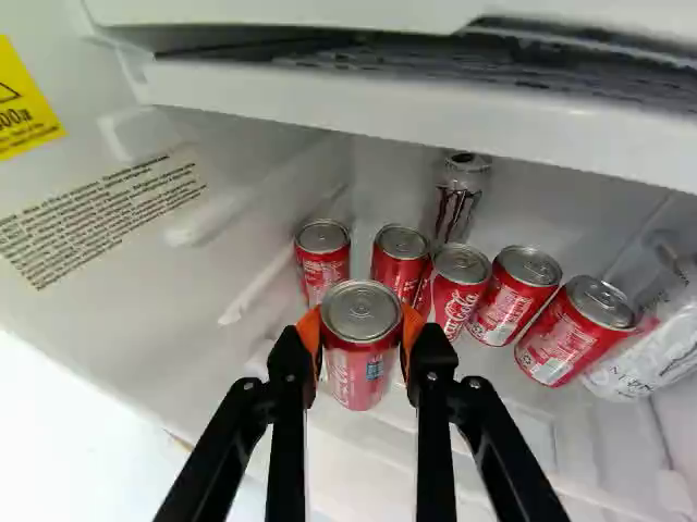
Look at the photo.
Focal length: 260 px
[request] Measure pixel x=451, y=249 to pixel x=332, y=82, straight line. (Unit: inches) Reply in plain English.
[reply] The estimated distance from pixel x=332, y=82 to pixel x=451, y=249 is 6.6 in.
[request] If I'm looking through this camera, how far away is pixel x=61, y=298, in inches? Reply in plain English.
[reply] The distance from the camera to pixel x=61, y=298 is 4.3 in.
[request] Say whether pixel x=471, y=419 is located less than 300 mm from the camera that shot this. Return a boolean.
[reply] true
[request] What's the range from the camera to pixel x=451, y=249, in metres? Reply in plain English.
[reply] The z-distance from the camera to pixel x=451, y=249 is 0.238 m.
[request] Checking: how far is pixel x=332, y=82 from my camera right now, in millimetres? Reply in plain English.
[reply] From where the picture was taken, pixel x=332, y=82 is about 119 mm away.
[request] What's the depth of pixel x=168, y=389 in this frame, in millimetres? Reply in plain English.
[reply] The distance between the lens and pixel x=168, y=389 is 178 mm.
